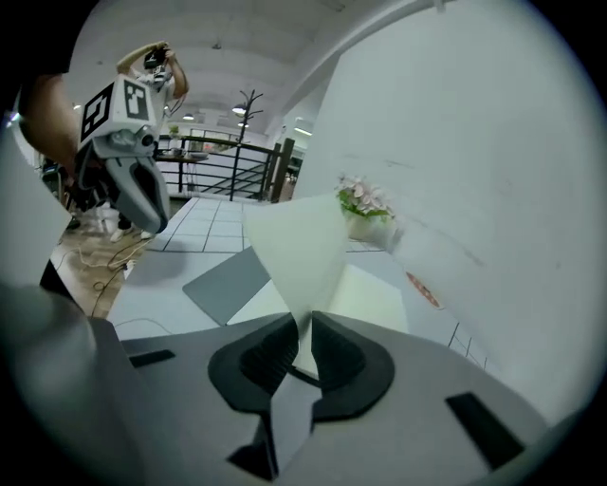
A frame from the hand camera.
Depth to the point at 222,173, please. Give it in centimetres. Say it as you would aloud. Two hundred two centimetres.
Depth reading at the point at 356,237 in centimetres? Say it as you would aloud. Forty-five centimetres.
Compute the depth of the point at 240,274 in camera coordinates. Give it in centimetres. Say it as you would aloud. Twenty centimetres.
